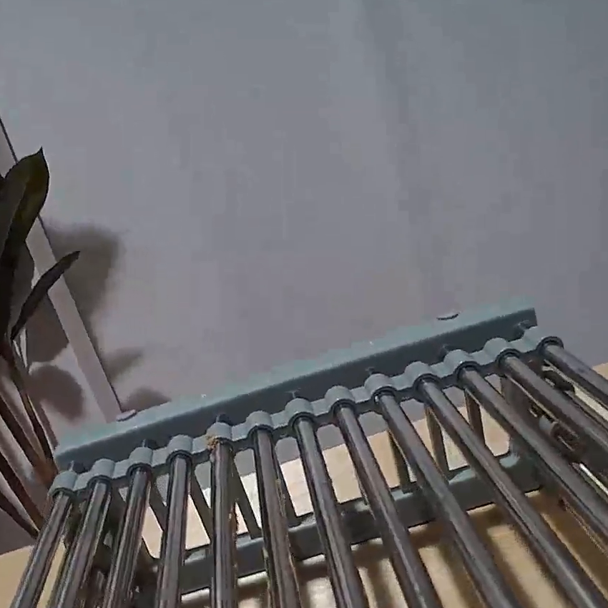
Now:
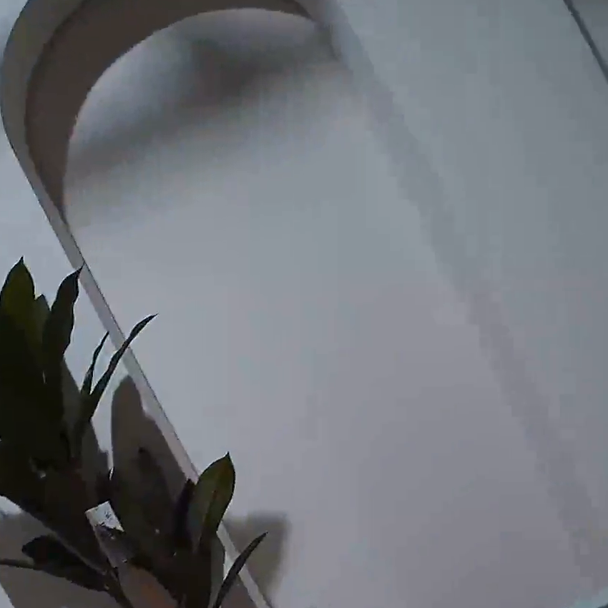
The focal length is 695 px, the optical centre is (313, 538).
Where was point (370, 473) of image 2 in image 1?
[221, 201]
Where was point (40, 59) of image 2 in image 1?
out of view
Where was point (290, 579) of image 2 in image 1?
[119, 307]
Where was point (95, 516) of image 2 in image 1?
out of view
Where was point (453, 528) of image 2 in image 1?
[305, 283]
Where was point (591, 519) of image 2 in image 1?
[448, 301]
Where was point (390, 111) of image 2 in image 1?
out of view
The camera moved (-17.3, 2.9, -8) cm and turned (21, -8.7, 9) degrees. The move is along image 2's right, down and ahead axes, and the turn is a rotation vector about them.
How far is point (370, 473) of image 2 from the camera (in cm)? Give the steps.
Same point in image 1: (221, 201)
Lens distortion: too large to triangulate
Depth by eye: about 176.8 cm
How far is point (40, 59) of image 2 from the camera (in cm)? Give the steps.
Same point in image 1: out of view, so can't triangulate
Depth by eye: about 158.3 cm
